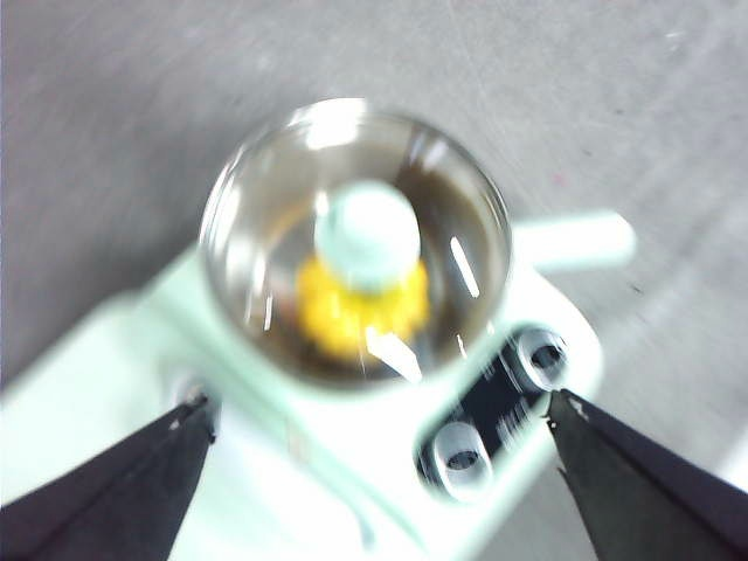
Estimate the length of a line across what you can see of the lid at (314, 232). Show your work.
Actual size ~ 15.0 cm
Edges: (212, 195), (499, 301)
Size in the image = sqrt((499 - 212)**2 + (301 - 195)**2) = 306 px
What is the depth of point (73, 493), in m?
0.08
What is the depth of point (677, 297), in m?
0.44
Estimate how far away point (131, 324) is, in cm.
29.6
